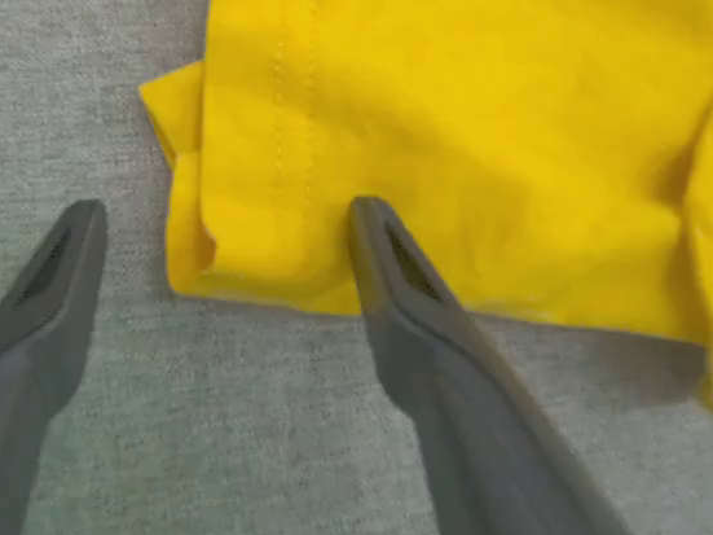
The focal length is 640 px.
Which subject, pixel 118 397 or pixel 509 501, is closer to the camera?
pixel 509 501

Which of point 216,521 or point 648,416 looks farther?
point 648,416

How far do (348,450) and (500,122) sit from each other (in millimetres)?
64

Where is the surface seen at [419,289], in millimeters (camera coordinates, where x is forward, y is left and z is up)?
(94, -8, -3)

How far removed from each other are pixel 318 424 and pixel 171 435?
26 mm

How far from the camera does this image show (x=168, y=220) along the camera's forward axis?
105 mm

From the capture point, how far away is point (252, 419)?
11.5cm

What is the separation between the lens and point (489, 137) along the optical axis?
0.379ft

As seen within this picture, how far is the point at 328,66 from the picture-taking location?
10.7 cm

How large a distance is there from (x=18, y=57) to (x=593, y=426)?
0.130m

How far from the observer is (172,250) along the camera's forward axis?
0.345 feet

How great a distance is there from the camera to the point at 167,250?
4.13 inches

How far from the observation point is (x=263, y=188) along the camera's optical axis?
4.19 inches

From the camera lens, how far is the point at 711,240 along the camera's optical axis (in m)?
0.121

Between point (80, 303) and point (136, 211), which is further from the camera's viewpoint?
point (136, 211)

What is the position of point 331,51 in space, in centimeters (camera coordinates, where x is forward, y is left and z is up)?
(10.8, 0.4, 3.7)

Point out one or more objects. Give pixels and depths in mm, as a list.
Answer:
- garment (478, 55): 120 mm

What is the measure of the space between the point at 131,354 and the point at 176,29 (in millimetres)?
63
